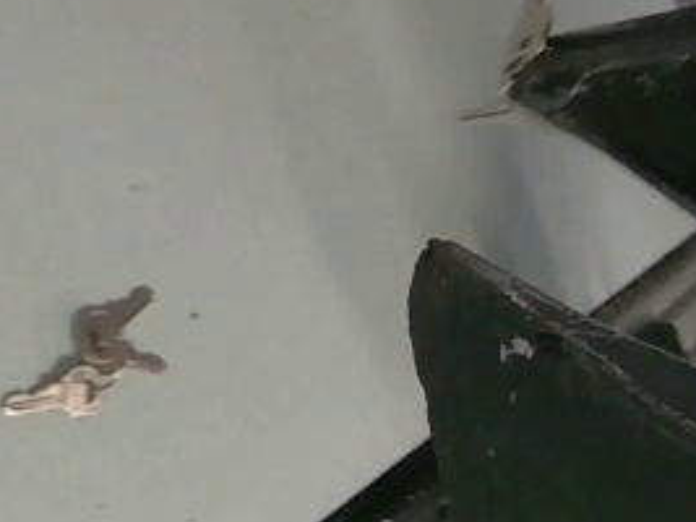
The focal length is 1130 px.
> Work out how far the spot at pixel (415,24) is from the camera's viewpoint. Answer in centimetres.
57.7
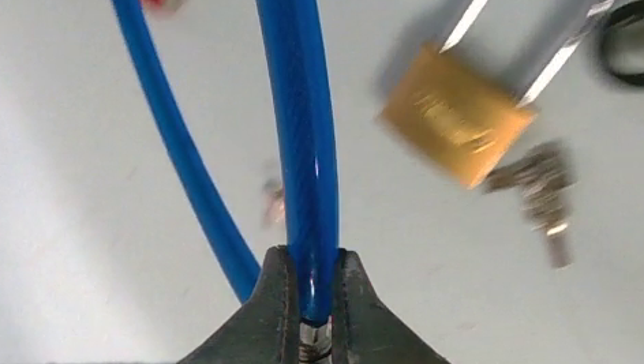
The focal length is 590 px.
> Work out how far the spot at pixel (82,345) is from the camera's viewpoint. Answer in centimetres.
50.3
